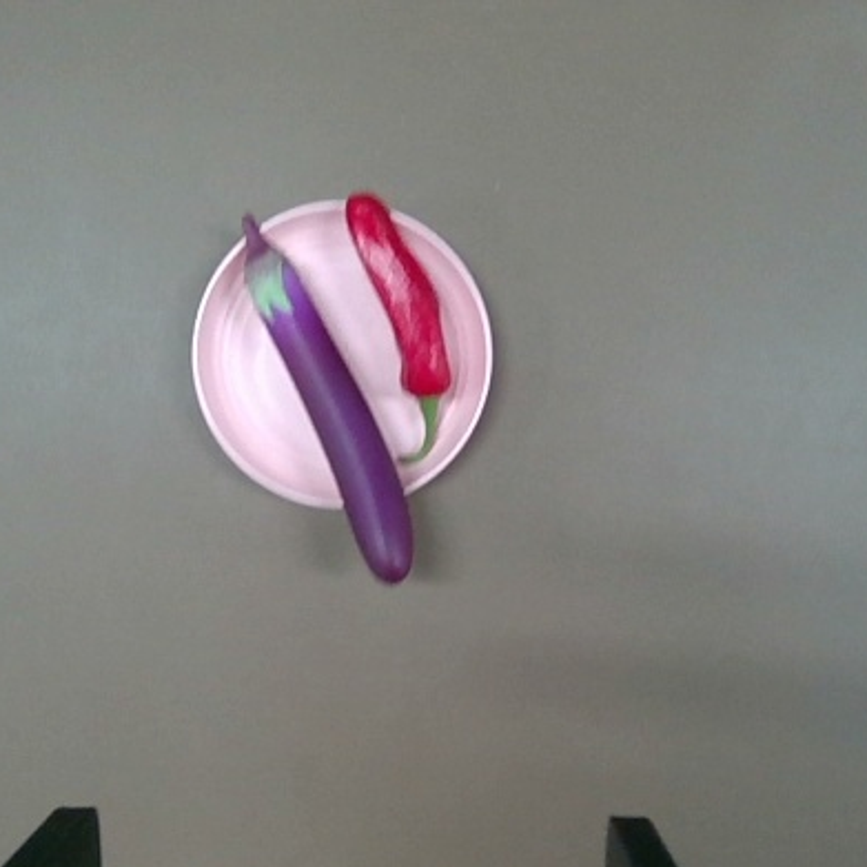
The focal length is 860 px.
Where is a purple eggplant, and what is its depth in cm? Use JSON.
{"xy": [369, 482], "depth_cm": 54.1}
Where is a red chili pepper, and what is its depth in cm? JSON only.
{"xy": [404, 287], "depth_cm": 53.7}
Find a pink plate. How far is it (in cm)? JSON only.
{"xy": [256, 415], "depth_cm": 58.8}
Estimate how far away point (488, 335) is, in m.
0.57
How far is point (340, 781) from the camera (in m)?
0.63
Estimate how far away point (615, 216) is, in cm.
58.4
